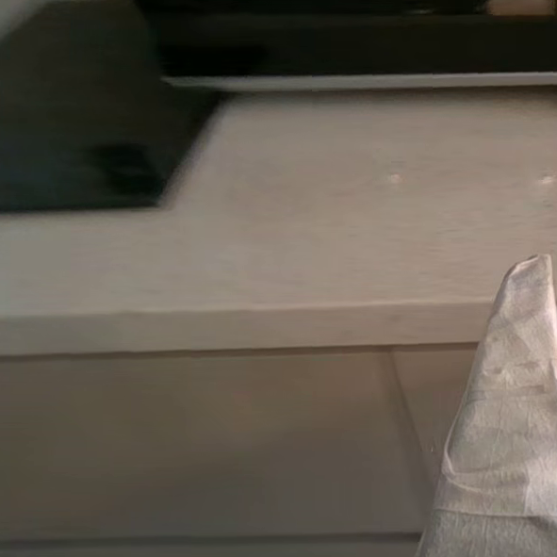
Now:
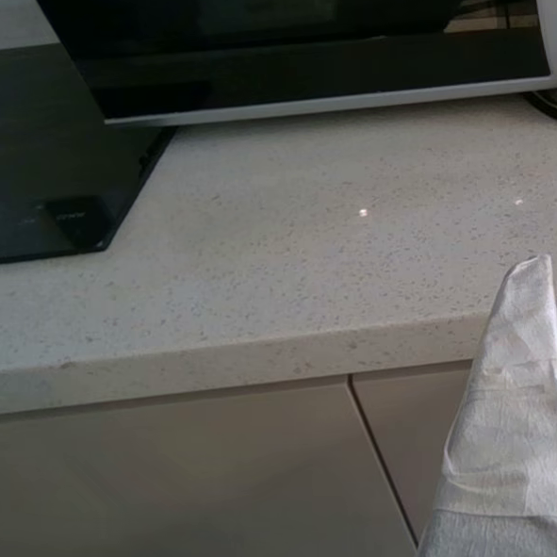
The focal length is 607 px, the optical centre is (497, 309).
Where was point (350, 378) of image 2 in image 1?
[390, 348]
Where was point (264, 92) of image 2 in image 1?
[320, 65]
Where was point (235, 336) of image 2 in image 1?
[284, 301]
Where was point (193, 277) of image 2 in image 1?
[246, 240]
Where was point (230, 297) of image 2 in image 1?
[280, 262]
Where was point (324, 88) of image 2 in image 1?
[379, 65]
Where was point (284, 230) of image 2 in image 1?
[333, 202]
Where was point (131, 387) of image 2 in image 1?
[184, 340]
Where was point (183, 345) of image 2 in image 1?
[235, 305]
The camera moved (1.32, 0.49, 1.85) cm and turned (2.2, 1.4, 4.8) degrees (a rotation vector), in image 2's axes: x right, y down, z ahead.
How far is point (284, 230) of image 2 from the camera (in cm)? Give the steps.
Same point in image 1: (333, 202)
Lens distortion: small
Without the rotation = (333, 202) rotated by (-2.2, -1.4, -4.8) degrees = (311, 240)
Parallax in x = 311 - 284 = 27 px
Pixels from centre = 311 - 497 = -186 px
Depth = (focal length × move right - pixels from centre × move ahead) / parallax = (607 × 1.32 - (-186) × 1.85) / 27 = (801.24 - (-344.1)) / 27 = 1145.34 / 27 = 42.4 cm
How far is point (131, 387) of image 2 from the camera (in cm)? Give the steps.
Same point in image 1: (184, 340)
Lens distortion: small
Without the rotation = (184, 340) rotated by (-2.2, -1.4, -4.8) degrees = (169, 391)
Parallax in x = 169 - 131 = 38 px
Pixels from centre = 169 - 497 = -328 px
Depth = (focal length × move right - pixels from centre × move ahead) / parallax = (607 × 1.32 - (-328) × 1.85) / 38 = (801.24 - (-606.8)) / 38 = 1408.04 / 38 = 37.1 cm
